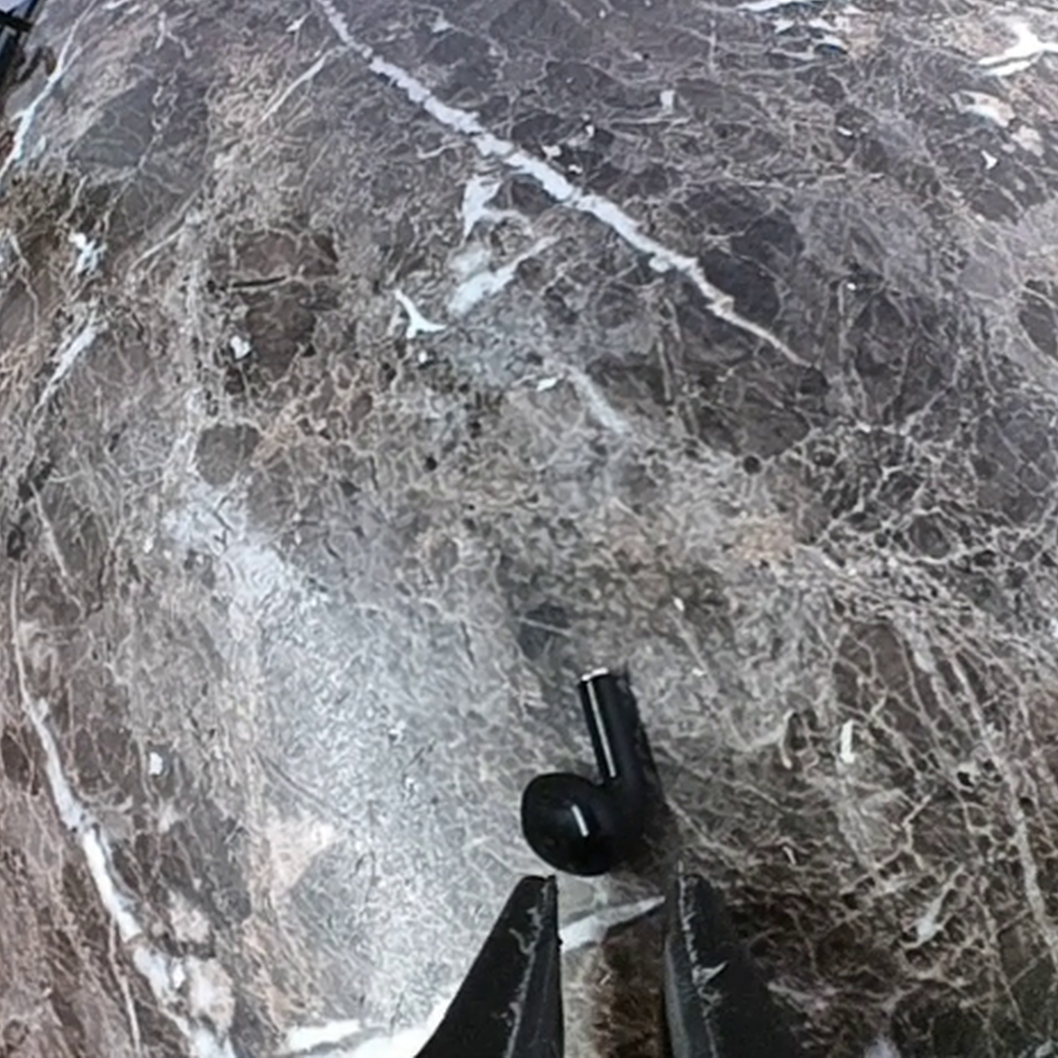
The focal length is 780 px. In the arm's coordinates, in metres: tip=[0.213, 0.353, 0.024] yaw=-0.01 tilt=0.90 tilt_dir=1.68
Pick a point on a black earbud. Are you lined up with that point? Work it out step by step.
Black earbud: at (586, 828)
Going straight down, the gripper lands at: (624, 903)
Gap right in the picture ≈ -0.004 m
Gap up in the picture ≈ 0.011 m
Picture right, in the arm's axes = (cos(yaw), sin(yaw)) = (cos(-0.01), sin(-0.01)) = (1.000, -0.010)
Picture up, in the arm's axes = (-sin(yaw), cos(yaw)) = (0.010, 1.000)
Move = gap right · picture right + gap up · picture up = -0.004 · (1.000, -0.010) + 0.011 · (0.010, 1.000) = (-0.004, 0.011) m
Goal = tip + move = (0.213, 0.353) + (-0.004, 0.011) = (0.209, 0.364) m
Length of the move = √((-0.004)² + 0.011²) = 0.012 m
Lined up (within 0.02 m)? 0.012 < 0.02, so yes
